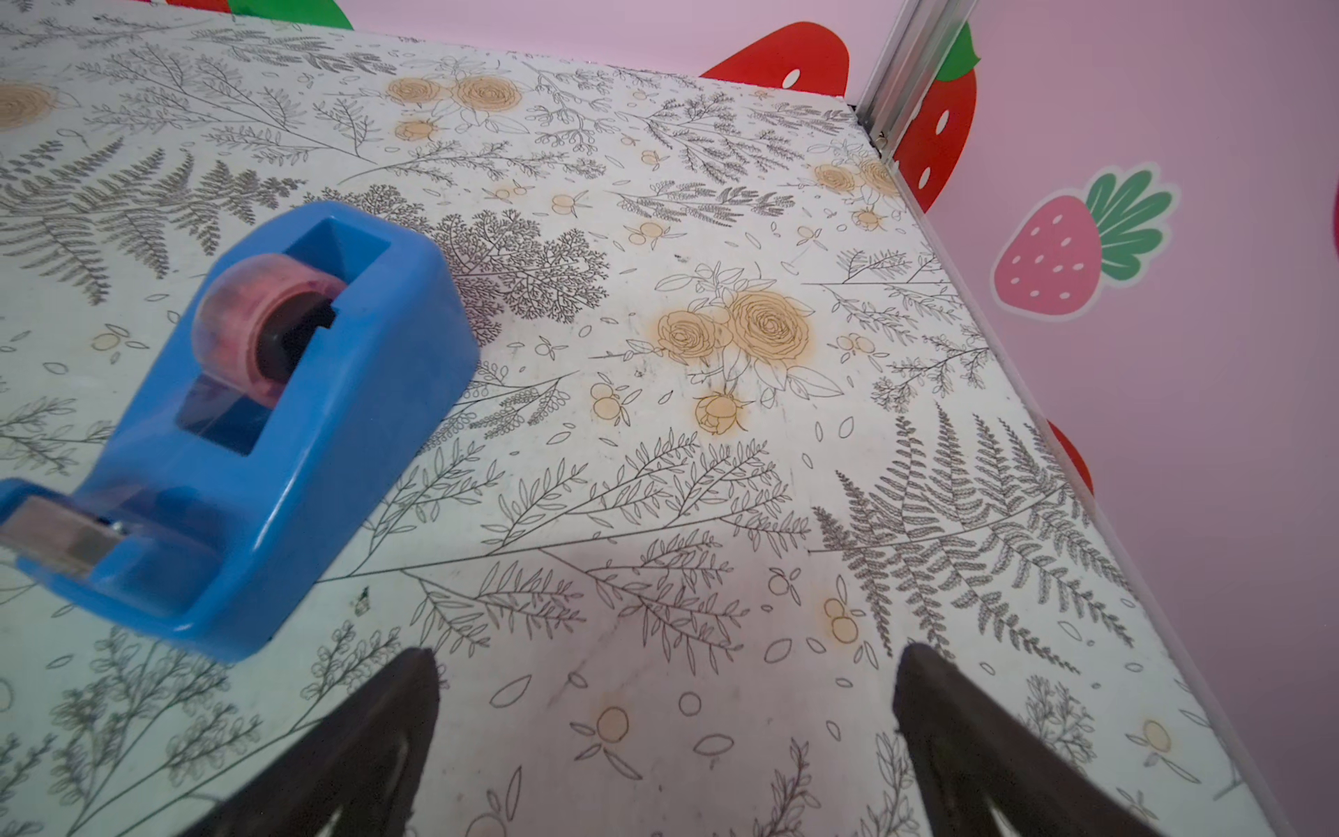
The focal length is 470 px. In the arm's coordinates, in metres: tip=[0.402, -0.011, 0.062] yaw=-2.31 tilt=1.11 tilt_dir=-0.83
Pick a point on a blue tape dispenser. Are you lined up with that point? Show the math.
Blue tape dispenser: pixel (258, 451)
Spot straight below the gripper: (634, 711)
Offset right in the image: about -0.103 m
Offset up in the image: about 0.047 m
Image right, in the arm's axes = (cos(yaw), sin(yaw)) = (cos(-2.31), sin(-2.31)) = (-0.674, -0.739)
Image up, in the arm's axes = (-sin(yaw), cos(yaw)) = (0.739, -0.674)
Move = offset right * image right + offset up * image up = -0.103 * (-0.674, -0.739) + 0.047 * (0.739, -0.674) = (0.104, 0.044) m
New position = tip + move = (0.402, -0.011) + (0.104, 0.044) = (0.506, 0.033) m
Distance to move = sqrt(0.104^2 + 0.044^2) = 0.113 m
Lined up (within 0.02 m)? 0.113 >= 0.02, so no
